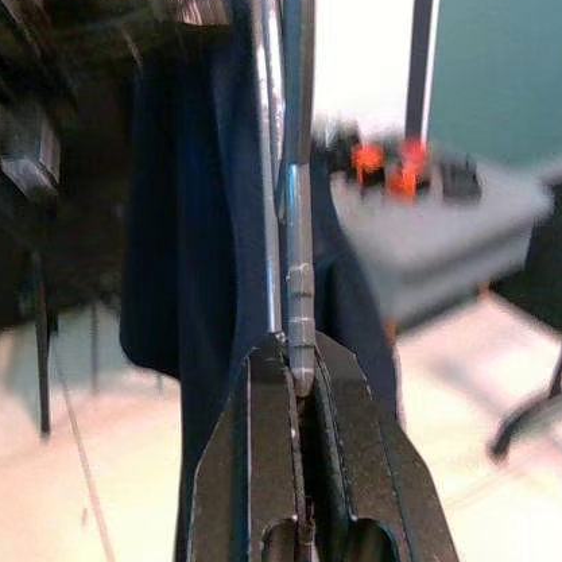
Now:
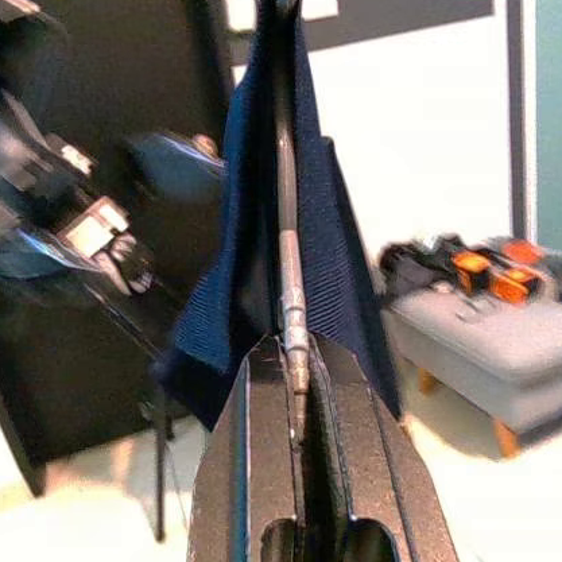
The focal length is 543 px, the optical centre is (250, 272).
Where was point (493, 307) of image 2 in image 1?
[385, 205]
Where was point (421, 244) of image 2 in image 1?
[323, 137]
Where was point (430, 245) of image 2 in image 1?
[331, 139]
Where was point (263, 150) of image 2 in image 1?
moved
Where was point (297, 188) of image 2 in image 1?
moved
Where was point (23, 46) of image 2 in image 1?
moved
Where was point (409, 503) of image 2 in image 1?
on the gripper
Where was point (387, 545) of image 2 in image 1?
on the gripper
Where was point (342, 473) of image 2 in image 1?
on the gripper
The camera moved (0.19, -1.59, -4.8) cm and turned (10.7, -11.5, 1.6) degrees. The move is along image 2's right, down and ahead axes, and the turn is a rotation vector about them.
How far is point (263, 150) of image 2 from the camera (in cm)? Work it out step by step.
Same point in image 1: it moved, so can't triangulate
Depth by eye ≈ 13.1 cm
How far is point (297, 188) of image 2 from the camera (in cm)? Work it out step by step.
Same point in image 1: it moved, so can't triangulate
Depth by eye ≈ 12.8 cm
